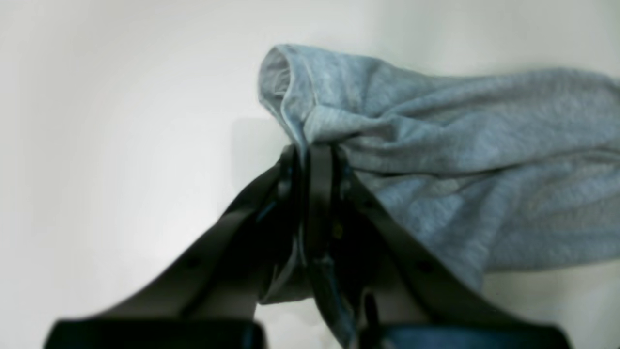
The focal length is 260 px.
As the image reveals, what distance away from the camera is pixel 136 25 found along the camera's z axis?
0.201 m

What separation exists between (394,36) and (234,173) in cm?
17.5

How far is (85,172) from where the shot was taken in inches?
7.82

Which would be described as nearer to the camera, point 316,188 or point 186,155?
point 316,188

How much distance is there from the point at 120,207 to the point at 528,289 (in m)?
0.341

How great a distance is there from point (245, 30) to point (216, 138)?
90 mm

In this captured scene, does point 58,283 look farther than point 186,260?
Yes

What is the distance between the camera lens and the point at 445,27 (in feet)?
0.744

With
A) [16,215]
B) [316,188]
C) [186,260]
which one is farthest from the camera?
[16,215]

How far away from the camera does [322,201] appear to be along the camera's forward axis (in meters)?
0.096

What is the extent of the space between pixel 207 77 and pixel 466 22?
0.743 ft

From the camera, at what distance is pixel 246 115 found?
209 millimetres

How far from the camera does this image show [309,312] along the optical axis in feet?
0.682

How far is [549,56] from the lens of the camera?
0.770 ft

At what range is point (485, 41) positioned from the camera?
230mm

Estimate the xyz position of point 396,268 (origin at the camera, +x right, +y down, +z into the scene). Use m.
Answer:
(0.019, 0.022, 0.062)

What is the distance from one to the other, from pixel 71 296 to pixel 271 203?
22.1 centimetres

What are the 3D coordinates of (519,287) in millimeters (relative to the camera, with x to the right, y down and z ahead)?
(174, 94, 222)

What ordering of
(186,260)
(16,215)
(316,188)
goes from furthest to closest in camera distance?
(16,215), (316,188), (186,260)

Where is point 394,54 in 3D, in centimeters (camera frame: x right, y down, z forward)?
(6.6, -10.3, 22.0)

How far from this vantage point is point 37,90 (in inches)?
7.69

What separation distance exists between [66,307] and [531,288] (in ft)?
1.238

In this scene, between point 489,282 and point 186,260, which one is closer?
point 186,260
